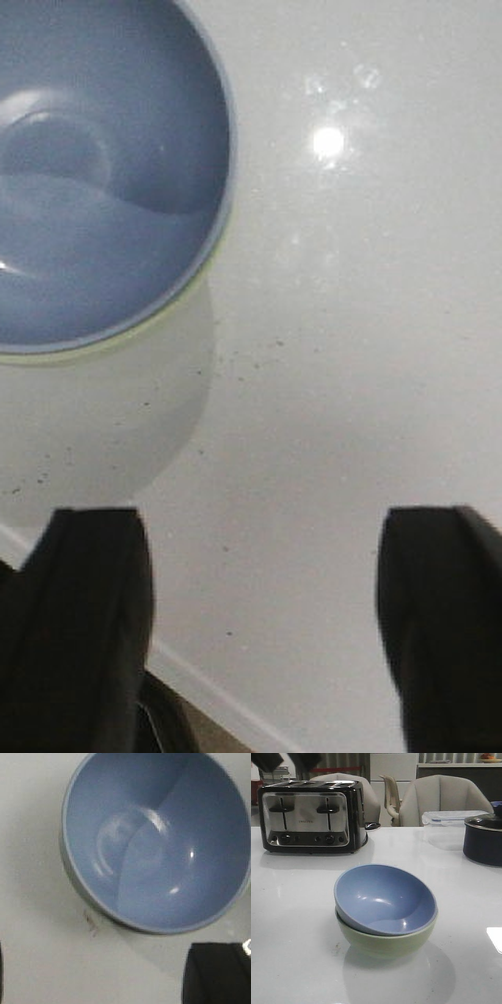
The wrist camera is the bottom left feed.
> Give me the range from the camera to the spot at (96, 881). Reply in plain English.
Looking through the camera, the spot at (96, 881) is about 33.3 centimeters away.
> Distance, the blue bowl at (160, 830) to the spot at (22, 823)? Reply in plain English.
A straight line from the blue bowl at (160, 830) to the spot at (22, 823) would be 10.9 centimeters long.
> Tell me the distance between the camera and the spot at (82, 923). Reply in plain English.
The z-distance from the camera to the spot at (82, 923) is 35.7 centimeters.
